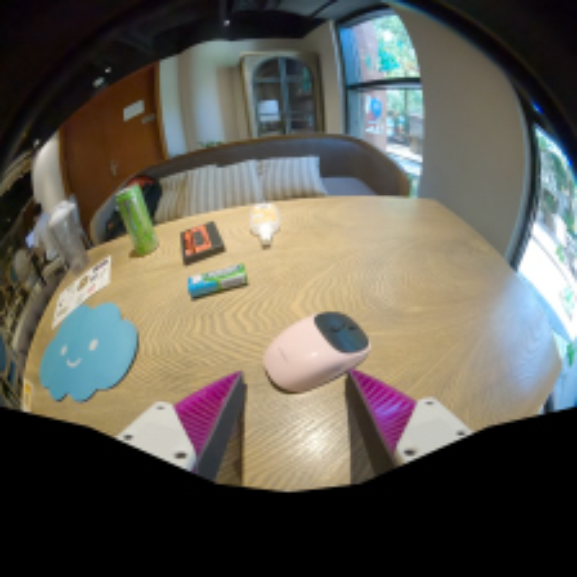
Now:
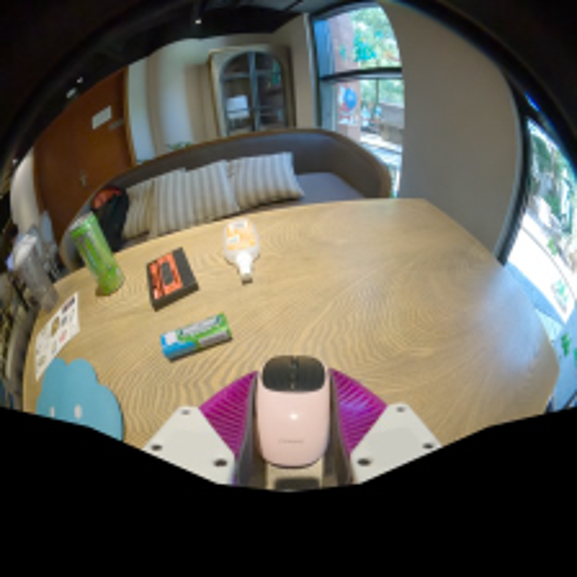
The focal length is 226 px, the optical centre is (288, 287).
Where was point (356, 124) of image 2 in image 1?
[382, 133]
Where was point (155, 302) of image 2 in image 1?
[186, 258]
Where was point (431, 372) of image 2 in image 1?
[419, 325]
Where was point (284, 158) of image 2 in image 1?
[311, 161]
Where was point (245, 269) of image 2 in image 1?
[266, 236]
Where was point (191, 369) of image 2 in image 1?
[209, 305]
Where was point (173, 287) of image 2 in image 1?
[204, 247]
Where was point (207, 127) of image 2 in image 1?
[239, 128]
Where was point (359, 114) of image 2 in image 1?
[384, 123]
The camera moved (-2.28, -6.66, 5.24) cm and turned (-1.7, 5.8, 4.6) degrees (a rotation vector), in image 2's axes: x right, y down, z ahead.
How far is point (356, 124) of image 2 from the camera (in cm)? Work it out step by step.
Same point in image 1: (382, 133)
Lens distortion: too large to triangulate
Depth by eye ≈ 145.9 cm
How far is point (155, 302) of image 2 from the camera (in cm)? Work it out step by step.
Same point in image 1: (186, 258)
Lens distortion: too large to triangulate
Depth by eye ≈ 28.2 cm
